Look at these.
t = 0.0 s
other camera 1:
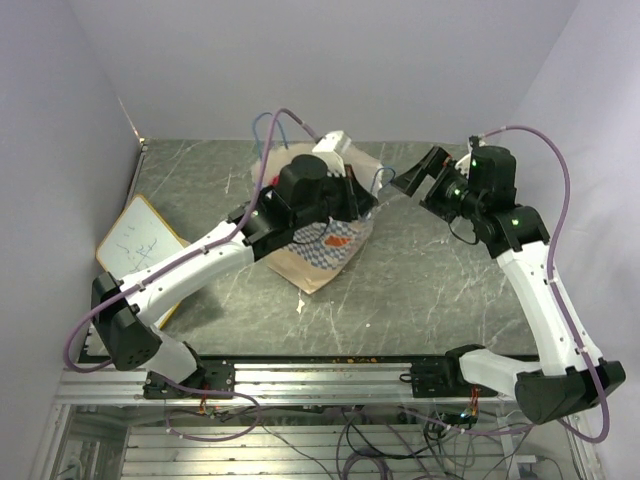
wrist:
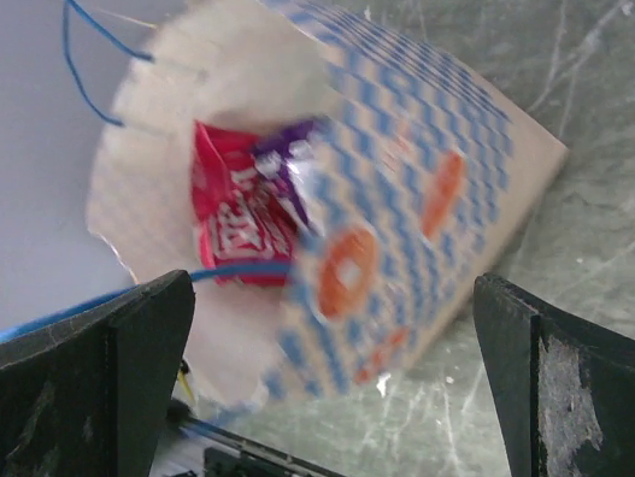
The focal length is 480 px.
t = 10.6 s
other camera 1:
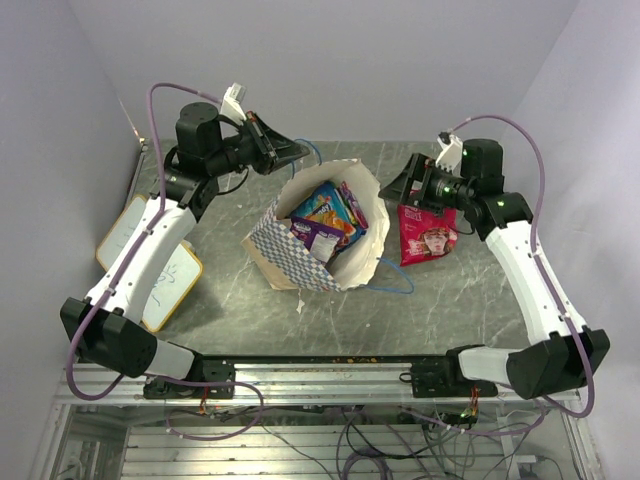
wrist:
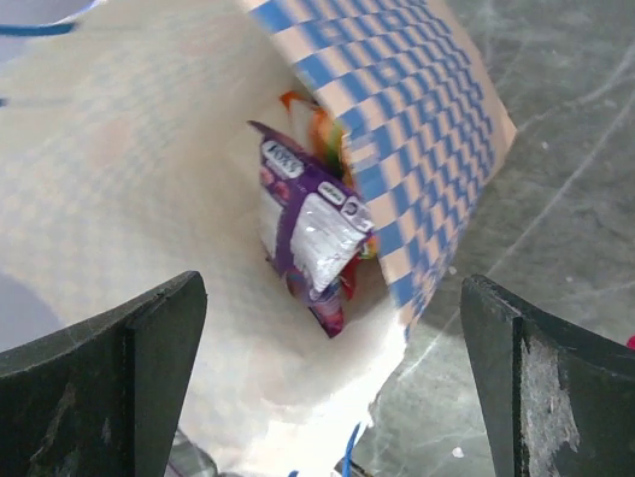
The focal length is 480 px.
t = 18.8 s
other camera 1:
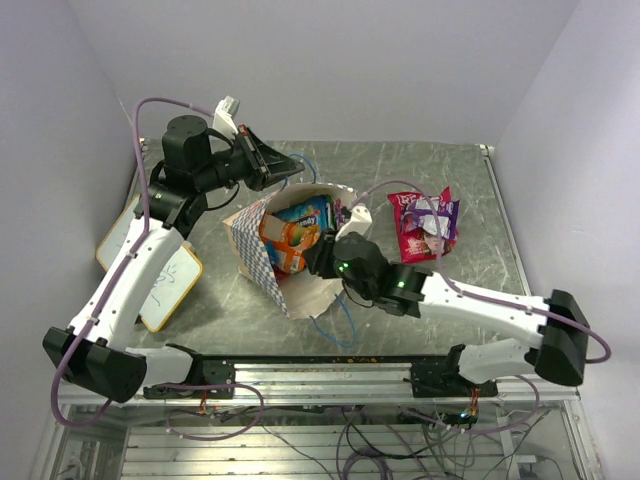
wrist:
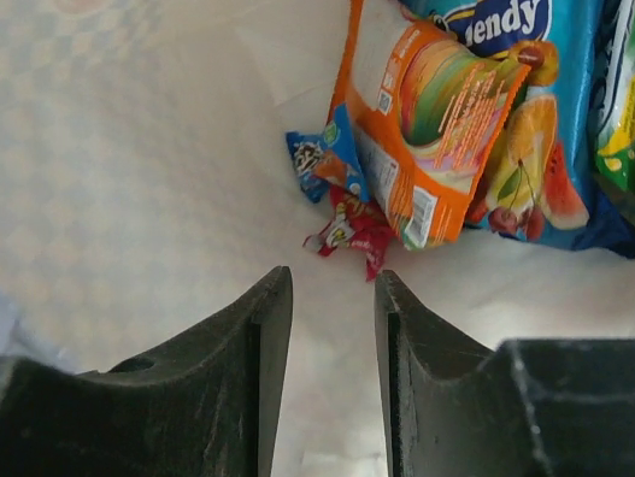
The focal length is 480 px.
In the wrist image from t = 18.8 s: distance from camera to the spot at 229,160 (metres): 0.332
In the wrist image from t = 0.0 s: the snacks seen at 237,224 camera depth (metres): 0.370
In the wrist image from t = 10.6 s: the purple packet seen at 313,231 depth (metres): 0.367
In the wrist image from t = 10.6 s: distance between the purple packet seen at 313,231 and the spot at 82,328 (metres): 0.271
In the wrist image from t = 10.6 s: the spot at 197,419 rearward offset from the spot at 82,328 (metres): 0.234
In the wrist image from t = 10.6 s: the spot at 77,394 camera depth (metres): 0.084
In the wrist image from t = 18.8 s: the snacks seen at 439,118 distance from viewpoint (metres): 0.233
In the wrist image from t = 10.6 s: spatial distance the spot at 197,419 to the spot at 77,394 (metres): 0.273
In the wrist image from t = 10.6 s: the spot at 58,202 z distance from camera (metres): 0.358
